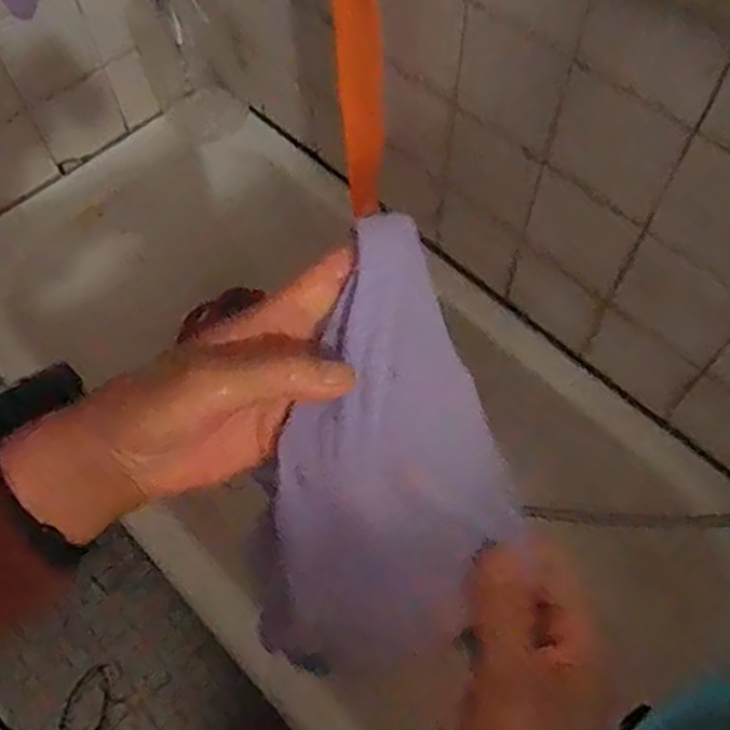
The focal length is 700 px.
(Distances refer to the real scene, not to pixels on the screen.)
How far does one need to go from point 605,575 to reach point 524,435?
25.2 cm

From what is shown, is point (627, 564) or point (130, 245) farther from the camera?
point (130, 245)

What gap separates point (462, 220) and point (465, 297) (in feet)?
0.462

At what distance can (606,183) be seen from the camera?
0.802 m

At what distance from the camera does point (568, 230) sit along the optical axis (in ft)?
2.951

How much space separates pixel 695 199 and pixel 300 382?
0.610 metres

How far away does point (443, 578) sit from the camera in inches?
11.79

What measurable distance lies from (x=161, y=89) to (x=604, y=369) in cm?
84.2

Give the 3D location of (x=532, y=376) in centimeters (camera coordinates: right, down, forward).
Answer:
(27.3, 1.8, 113.0)

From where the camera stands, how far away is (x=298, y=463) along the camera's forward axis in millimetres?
314

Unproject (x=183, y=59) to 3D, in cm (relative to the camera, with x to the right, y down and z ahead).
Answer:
(-29.4, -49.3, 112.5)

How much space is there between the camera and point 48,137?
1.132 meters

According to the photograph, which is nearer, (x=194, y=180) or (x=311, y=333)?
(x=311, y=333)

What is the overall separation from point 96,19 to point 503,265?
27.85 inches

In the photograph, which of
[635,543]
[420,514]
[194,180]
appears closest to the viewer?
[420,514]

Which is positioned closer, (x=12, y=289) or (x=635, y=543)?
(x=635, y=543)

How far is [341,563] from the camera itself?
0.315 meters

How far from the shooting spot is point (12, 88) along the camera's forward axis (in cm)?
104.9

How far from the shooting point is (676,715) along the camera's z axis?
79.4 cm

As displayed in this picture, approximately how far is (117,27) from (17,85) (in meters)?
0.174

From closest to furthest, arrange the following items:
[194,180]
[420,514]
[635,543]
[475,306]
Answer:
[420,514] < [635,543] < [475,306] < [194,180]

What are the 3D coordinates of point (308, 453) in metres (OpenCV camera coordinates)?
(-0.025, 0.040, 0.312)

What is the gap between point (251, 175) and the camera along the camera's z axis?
1.307 m
